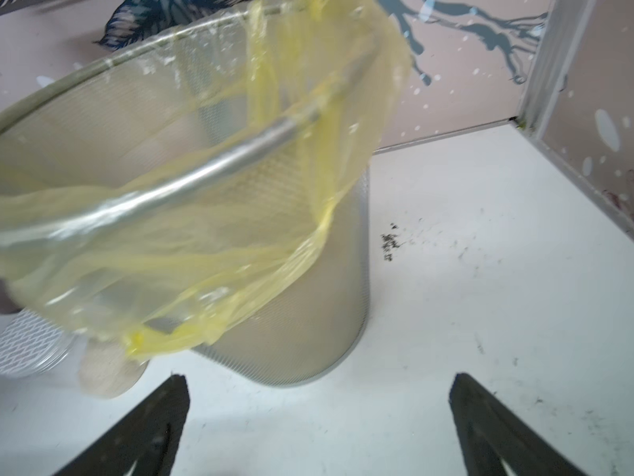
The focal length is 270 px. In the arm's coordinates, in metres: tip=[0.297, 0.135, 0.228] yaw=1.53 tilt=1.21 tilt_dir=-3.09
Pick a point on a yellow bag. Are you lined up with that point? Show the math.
Yellow bag: at (145, 195)
Where the gripper would land if lowered vertically: (373, 453)
Offset right in the image ~ -0.040 m
Offset up in the image ~ 0.036 m
Image right, in the arm's axes = (cos(yaw), sin(yaw)) = (cos(1.53), sin(1.53)) = (0.041, 0.999)
Image up, in the arm's axes = (-sin(yaw), cos(yaw)) = (-0.999, 0.041)
Move = offset right * image right + offset up * image up = -0.040 * (0.041, 0.999) + 0.036 * (-0.999, 0.041) = (-0.038, -0.038) m
Goal = tip + move = (0.297, 0.135) + (-0.038, -0.038) = (0.259, 0.097) m
Length of the move = sqrt((-0.038)**2 + (-0.038)**2) = 0.054 m
Lined up (within 0.02 m)? 0.054 >= 0.02, so no
